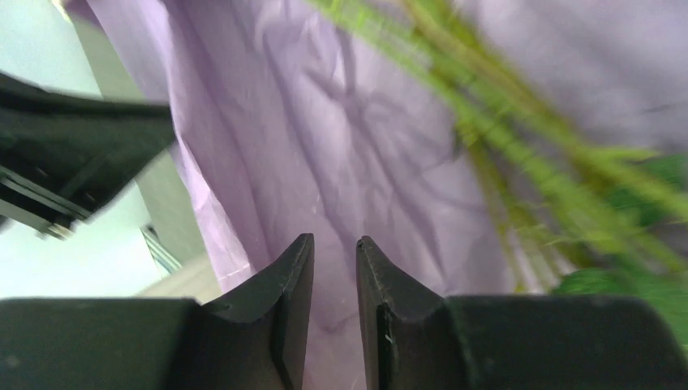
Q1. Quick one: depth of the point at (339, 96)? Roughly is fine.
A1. 20 cm.

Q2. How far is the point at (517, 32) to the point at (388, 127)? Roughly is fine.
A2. 8 cm.

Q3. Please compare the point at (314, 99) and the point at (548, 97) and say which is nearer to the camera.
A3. The point at (548, 97).

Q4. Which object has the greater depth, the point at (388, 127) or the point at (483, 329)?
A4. The point at (388, 127).

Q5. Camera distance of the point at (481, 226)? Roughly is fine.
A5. 18 cm.

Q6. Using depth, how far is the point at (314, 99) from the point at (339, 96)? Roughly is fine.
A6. 2 cm.

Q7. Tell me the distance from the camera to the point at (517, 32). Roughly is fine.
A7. 13 cm.

